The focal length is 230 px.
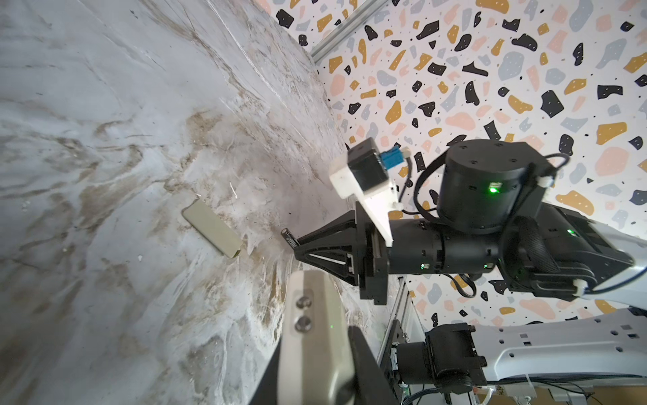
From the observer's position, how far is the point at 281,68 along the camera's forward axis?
0.477 metres

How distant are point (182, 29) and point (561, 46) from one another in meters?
0.781

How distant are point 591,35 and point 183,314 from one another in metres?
0.896

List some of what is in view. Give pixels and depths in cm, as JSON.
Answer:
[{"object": "pale plastic remote", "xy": [311, 292], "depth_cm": 7.8}]

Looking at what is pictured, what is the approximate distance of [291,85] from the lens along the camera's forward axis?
49.0cm

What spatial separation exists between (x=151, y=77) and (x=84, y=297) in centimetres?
18.5

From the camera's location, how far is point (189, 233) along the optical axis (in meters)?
0.193

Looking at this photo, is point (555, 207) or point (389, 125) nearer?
point (555, 207)

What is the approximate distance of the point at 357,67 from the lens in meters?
0.708

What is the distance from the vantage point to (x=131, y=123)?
183mm

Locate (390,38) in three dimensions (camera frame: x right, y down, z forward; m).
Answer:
(0.208, -0.472, 0.658)

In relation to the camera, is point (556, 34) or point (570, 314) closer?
point (556, 34)

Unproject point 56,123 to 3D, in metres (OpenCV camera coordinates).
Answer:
(-0.168, -0.054, 0.145)

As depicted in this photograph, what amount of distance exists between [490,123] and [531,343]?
50.0 centimetres

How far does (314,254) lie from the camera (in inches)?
10.47

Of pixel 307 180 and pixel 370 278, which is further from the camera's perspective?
pixel 307 180

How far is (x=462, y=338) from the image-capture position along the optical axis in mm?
368

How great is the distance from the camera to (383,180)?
7.34 inches
